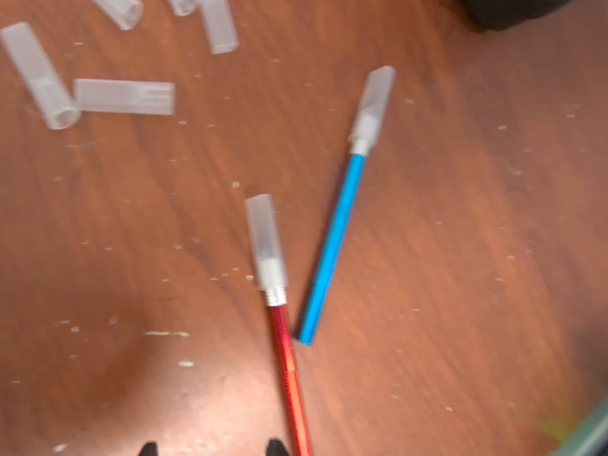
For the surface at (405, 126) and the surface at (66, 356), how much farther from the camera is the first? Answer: 11.0 cm
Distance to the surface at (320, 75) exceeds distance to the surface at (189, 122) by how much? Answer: 4.3 cm
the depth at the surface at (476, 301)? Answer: 24.6 cm
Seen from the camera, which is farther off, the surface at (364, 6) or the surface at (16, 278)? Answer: the surface at (364, 6)
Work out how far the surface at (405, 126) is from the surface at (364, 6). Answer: 7.0 cm
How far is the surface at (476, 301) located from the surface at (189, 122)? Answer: 19.3 cm
